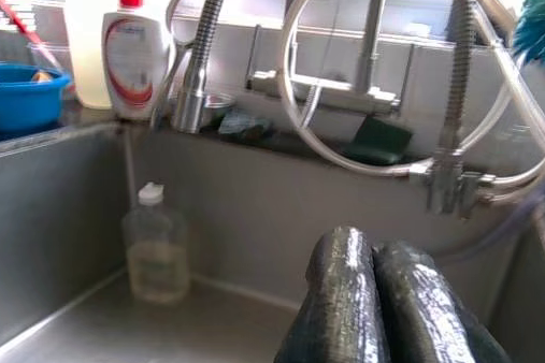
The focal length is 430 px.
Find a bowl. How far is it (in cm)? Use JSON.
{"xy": [32, 102], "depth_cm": 48.1}
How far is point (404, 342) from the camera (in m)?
0.062
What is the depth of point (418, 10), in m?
0.530
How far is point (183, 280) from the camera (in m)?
0.605
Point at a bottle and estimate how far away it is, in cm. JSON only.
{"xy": [154, 229], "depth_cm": 56.3}
